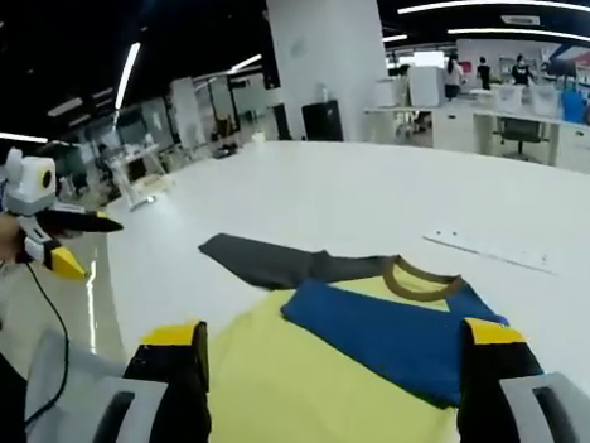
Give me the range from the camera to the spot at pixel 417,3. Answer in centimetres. 326.0 cm
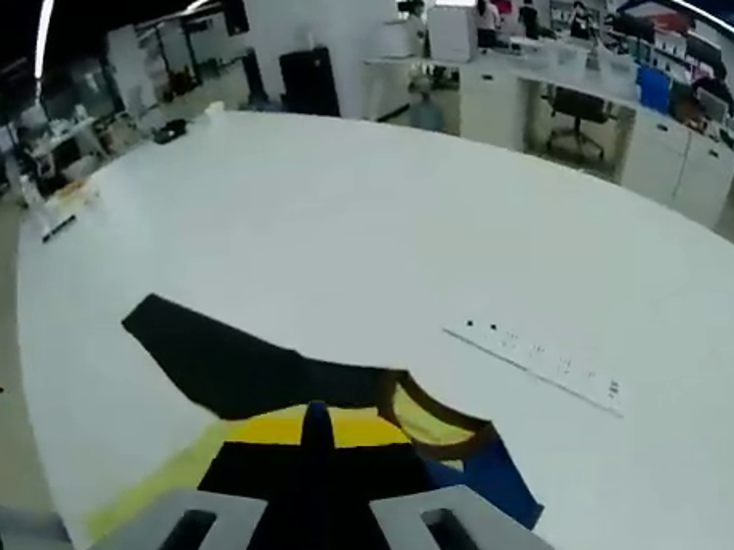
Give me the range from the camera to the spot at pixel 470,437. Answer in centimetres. 32.2 cm
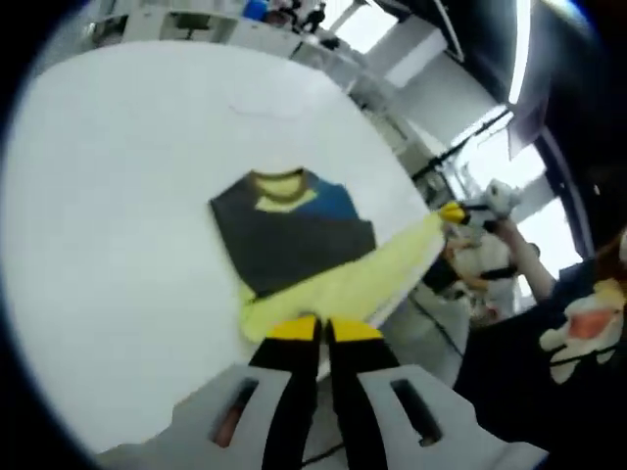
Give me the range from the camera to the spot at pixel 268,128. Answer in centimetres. 46.7 cm
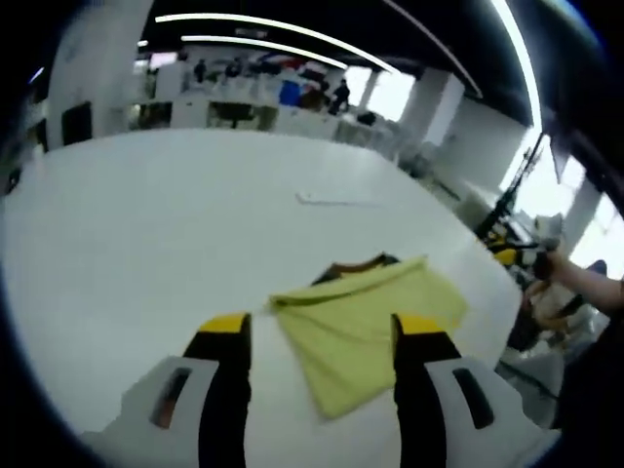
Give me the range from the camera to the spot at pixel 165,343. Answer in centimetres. 17.0 cm
